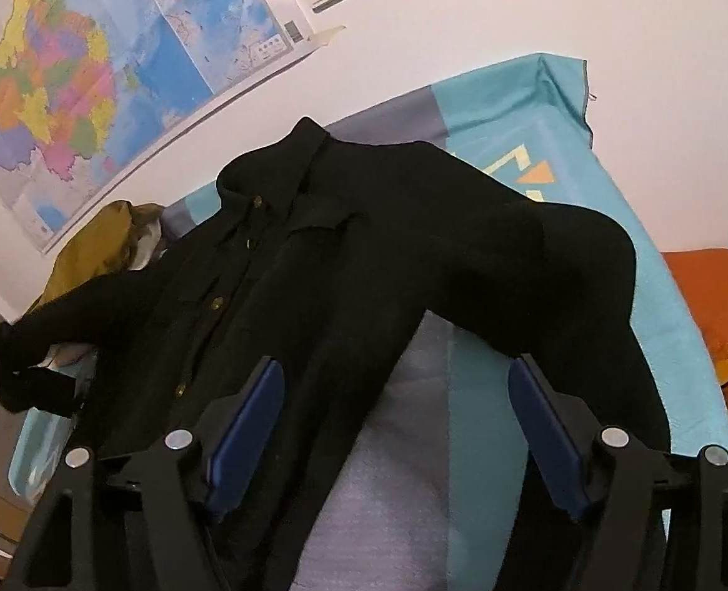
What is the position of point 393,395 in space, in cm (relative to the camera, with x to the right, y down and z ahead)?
(1.6, 5.4, 20.2)

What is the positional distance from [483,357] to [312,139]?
1.063 ft

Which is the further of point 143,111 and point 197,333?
point 143,111

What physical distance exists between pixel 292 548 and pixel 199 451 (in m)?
0.132

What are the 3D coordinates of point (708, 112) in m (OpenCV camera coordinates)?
(0.437, -0.229, 0.297)

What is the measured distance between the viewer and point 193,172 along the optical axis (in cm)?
52.5

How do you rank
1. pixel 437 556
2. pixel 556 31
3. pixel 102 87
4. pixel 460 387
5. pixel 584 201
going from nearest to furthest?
pixel 437 556 → pixel 460 387 → pixel 584 201 → pixel 556 31 → pixel 102 87

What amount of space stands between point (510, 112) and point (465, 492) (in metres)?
0.377

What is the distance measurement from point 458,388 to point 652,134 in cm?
43.7

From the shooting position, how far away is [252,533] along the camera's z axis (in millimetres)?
166

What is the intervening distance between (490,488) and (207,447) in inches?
4.84

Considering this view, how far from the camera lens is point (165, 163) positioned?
51.8 cm

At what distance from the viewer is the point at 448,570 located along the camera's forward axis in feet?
0.428

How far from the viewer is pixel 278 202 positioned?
376 millimetres

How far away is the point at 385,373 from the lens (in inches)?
8.34

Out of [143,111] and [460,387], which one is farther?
[143,111]

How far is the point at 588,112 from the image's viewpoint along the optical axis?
1.179 feet

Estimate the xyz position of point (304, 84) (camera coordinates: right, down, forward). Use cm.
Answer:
(-7.6, -25.1, 40.7)

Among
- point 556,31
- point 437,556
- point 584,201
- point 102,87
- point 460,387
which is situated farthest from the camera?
point 102,87

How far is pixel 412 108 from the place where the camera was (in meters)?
0.400

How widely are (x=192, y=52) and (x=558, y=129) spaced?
43.7 cm

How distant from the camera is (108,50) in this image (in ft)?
1.208

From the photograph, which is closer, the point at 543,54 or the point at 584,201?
the point at 584,201
